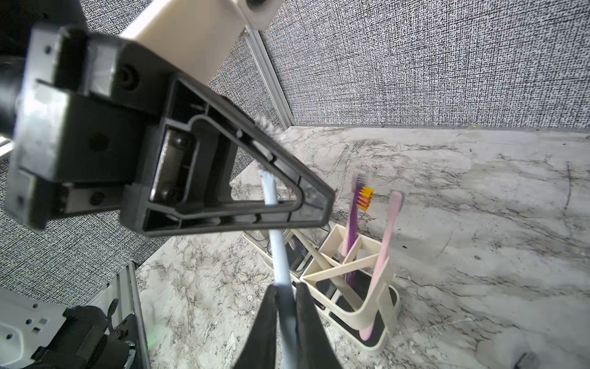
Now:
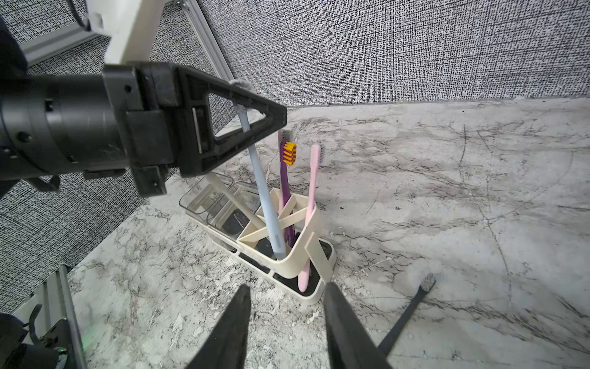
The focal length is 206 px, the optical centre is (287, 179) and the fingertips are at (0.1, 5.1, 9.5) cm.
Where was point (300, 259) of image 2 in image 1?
[370, 312]
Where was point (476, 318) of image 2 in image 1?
out of view
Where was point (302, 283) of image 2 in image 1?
[365, 331]
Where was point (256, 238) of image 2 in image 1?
[320, 278]
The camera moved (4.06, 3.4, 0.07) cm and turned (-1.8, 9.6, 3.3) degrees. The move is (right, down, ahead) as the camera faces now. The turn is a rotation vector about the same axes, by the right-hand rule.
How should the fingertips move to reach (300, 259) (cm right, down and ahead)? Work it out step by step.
Match in image 1: (370, 312)
Lens distortion: small
With the camera's turn undone = (370, 312) rotated by (1.8, -9.6, -3.3) degrees = (338, 293)
Disparity in x = 338 − 300 = 38 px
Pixels from centre = 338 − 287 = 51 px
Depth = (focal length × move right − pixels from centre × move ahead) / disparity = (206 × 4.06 − 51 × 0.07) / 38 = (836.36 − 3.57) / 38 = 832.79 / 38 = 21.9 cm
Right of the camera ≈ 1.4 cm
Down from the camera ≈ 8.0 cm
From the fingertips = (right, down, depth) − fingertips = (1.4, 8.0, 21.9) − (0.1, 5.1, 9.5) = (1.3, 2.9, 12.4) cm
Between the fingers? no
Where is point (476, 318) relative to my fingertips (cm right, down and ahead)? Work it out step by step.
Match in image 1: out of view, so can't triangulate
Depth ≈ 21.2 cm
Right of the camera ≈ 19.5 cm
Down from the camera ≈ 13.4 cm
From the fingertips = (right, down, depth) − fingertips = (19.5, 13.4, 21.2) − (0.1, 5.1, 9.5) = (19.4, 8.3, 11.7) cm
Between the fingers? no
